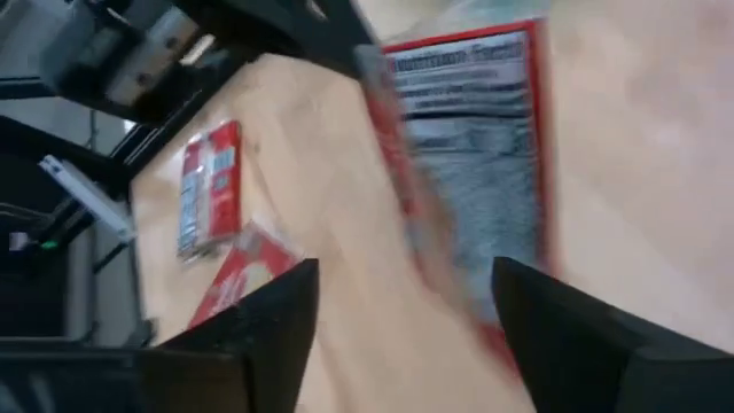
depth of the bag located at column 482, row 138 - 12.9 cm
Euclidean the bag located at column 482, row 138–point column 362, row 330 - 21.7 cm
depth to point column 255, row 215 - 41.0 cm
point column 123, row 353 vs point column 362, row 330 farther - Point column 362, row 330
point column 582, row 352 distance from lens - 6.7 cm
